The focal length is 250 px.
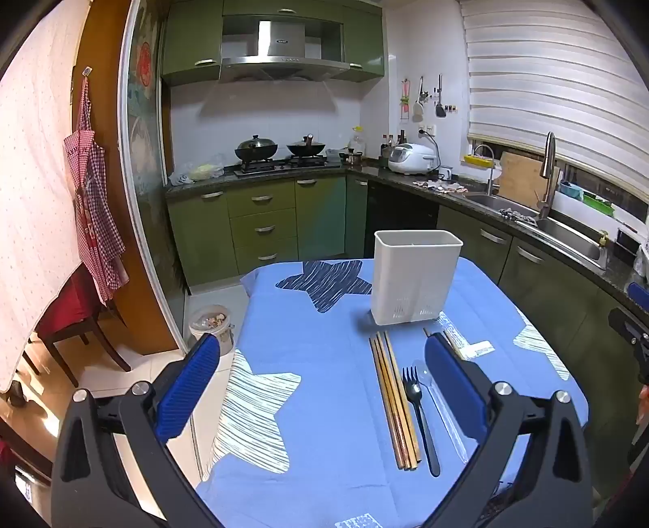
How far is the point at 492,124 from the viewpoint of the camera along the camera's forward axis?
113.1cm

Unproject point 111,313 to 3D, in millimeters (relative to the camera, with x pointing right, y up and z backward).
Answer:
(-1506, -336, -1293)

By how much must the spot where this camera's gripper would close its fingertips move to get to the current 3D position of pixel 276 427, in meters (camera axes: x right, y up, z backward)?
(-0.058, -0.170, -0.137)

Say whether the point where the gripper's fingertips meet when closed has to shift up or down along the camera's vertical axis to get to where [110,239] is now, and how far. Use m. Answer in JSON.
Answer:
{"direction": "up", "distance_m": 0.153}

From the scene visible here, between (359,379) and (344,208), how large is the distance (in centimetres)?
168.7

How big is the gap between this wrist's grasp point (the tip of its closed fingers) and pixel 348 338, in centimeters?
29.7

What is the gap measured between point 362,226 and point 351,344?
1.43m

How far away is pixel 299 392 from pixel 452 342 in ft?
0.90

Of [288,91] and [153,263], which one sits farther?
[288,91]

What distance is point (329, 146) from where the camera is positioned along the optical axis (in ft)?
7.06

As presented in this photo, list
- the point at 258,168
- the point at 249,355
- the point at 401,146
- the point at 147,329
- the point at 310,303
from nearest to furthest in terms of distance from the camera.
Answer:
the point at 249,355, the point at 310,303, the point at 147,329, the point at 401,146, the point at 258,168

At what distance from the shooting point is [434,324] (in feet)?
1.41

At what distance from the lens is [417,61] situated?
137.0 centimetres

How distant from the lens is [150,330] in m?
1.10

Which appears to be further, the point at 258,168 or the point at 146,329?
the point at 258,168

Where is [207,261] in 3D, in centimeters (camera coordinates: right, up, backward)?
(-81.4, 3.6, -164.6)

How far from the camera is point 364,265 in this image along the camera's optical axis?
2.069 ft

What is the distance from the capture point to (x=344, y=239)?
2.04m

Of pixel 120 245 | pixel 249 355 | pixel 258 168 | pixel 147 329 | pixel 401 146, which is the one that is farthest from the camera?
pixel 258 168

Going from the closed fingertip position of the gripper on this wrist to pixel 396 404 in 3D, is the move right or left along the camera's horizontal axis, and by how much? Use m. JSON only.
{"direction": "right", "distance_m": 0.101}

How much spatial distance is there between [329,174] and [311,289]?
1375 mm

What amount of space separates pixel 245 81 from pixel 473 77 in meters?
1.76

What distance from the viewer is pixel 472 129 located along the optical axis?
1.29 m

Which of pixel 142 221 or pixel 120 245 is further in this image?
pixel 142 221

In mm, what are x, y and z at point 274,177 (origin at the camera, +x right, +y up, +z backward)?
(-315, 592, -1560)

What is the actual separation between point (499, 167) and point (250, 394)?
1664mm

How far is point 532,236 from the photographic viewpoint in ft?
2.10
